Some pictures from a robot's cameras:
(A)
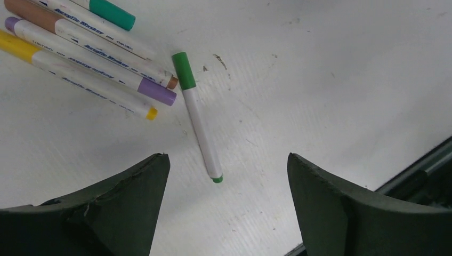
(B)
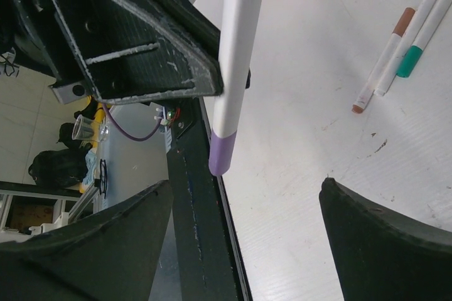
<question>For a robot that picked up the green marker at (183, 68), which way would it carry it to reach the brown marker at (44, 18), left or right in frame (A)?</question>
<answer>Left.</answer>
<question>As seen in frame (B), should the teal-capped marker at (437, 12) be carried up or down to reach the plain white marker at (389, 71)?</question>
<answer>Down.</answer>
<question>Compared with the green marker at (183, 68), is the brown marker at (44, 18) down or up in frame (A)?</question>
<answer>Up.</answer>
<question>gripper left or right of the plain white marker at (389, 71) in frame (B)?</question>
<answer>Left.</answer>
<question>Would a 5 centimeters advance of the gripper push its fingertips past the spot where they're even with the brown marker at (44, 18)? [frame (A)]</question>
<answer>No.</answer>
